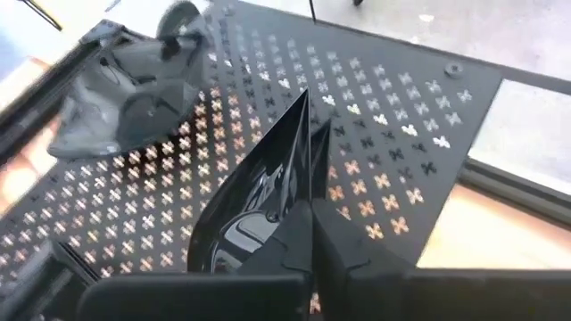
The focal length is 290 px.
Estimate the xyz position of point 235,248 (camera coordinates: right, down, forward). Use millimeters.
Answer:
(-21, 38, 127)

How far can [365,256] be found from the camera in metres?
0.065

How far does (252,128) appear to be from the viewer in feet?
0.566

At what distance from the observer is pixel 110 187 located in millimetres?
174

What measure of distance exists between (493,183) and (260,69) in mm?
217

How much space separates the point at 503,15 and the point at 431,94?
175.6 centimetres

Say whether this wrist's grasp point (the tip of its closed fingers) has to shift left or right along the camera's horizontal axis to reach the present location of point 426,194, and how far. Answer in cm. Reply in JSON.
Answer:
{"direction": "right", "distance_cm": 5.5}

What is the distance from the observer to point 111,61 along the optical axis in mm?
173

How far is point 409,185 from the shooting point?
13.6cm

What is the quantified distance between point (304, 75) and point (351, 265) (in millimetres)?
143

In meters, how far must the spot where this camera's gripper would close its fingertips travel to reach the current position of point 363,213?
0.037

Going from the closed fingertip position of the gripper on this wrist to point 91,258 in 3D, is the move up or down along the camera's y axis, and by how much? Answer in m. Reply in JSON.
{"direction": "down", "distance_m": 0.033}

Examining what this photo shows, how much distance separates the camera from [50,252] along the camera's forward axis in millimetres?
138

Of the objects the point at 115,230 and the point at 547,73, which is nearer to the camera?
the point at 115,230

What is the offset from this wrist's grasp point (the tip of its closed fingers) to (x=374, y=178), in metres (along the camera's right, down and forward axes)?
(0.034, -0.010, 0.032)

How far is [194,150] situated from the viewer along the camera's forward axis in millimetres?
174

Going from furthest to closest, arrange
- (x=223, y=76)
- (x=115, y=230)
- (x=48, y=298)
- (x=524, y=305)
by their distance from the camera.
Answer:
(x=223, y=76)
(x=115, y=230)
(x=48, y=298)
(x=524, y=305)

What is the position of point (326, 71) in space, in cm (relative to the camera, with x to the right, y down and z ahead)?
(2.7, -5.6, 18.0)

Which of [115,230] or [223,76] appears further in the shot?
[223,76]

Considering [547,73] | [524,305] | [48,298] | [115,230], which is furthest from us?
[547,73]

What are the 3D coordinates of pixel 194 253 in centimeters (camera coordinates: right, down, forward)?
(-4.2, 4.3, 13.4)

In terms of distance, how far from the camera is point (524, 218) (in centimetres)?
24.0

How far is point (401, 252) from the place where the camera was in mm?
123

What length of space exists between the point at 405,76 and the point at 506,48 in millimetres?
1578

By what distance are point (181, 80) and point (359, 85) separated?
103mm

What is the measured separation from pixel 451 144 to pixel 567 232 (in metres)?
0.181
